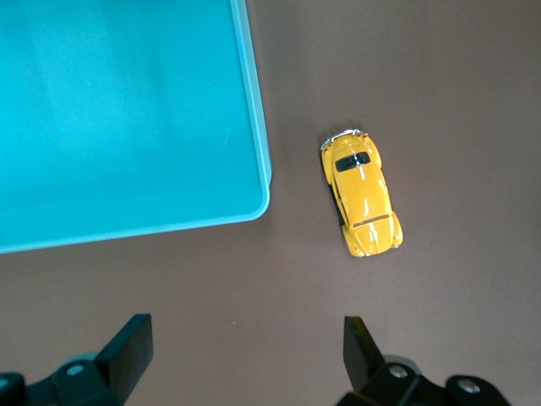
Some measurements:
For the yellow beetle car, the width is 4.5 cm.
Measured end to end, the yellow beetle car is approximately 11.2 cm.
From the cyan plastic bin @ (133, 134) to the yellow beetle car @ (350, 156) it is 19.7 cm.
